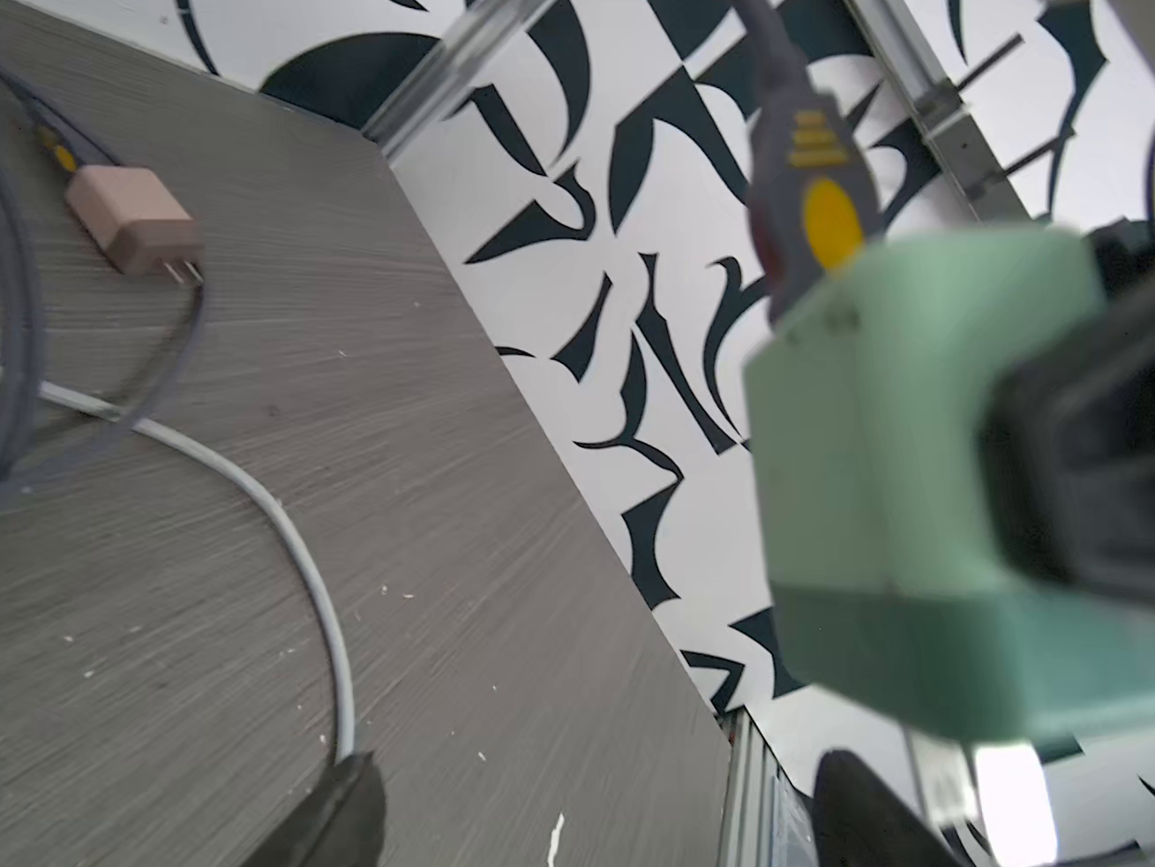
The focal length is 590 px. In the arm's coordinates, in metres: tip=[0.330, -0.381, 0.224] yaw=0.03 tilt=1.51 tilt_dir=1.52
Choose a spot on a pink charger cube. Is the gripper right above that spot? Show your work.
Pink charger cube: at (134, 221)
Going straight down, the gripper lands: below the picture
Error right in the picture ≈ -0.162 m
Error up in the picture ≈ 0.255 m
Picture right, in the arm's axes = (cos(yaw), sin(yaw)) = (cos(0.03), sin(0.03)) = (1.000, 0.030)
Picture up, in the arm's axes = (-sin(yaw), cos(yaw)) = (-0.030, 1.000)
Move = error right · picture right + error up · picture up = -0.162 · (1.000, 0.030) + 0.255 · (-0.030, 1.000) = (-0.170, 0.250) m
Target = tip + move = (0.330, -0.381) + (-0.170, 0.250) = (0.160, -0.131) m
Length of the move = √((-0.170)² + 0.250²) = 0.302 m
Lined up (within 0.02 m)? 0.302 ≥ 0.02, so no
